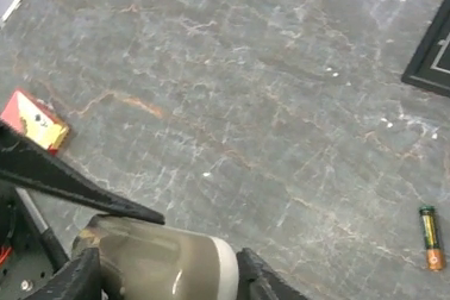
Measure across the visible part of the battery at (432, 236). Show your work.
True size ≈ 4.2 cm
Edge pixels: (428, 206), (437, 270)
Size in pixels = √((437 − 428)² + (270 − 206)²) = 65 px
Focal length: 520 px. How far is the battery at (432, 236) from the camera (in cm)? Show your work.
Depth = focal length × true size / size in pixels = 520 × 4.2 / 65 = 33.6 cm
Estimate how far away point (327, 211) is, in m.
0.38
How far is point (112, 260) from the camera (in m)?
0.13
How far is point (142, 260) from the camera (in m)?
0.12
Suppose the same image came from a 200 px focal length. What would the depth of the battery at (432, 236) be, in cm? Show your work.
Depth = focal length × true size / size in pixels = 200 × 4.2 / 65 = 12.9 cm
